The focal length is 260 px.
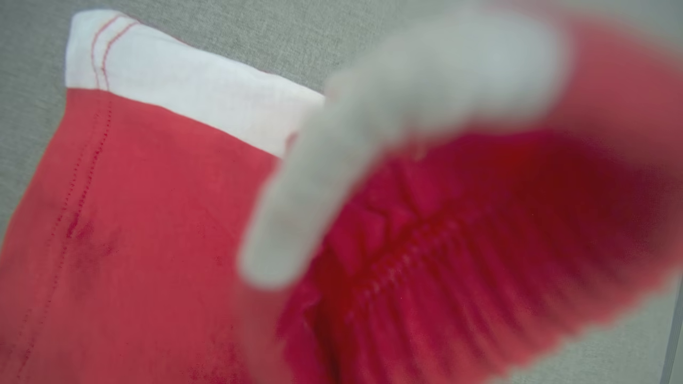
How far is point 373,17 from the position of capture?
0.162m

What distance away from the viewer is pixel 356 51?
15.4 centimetres
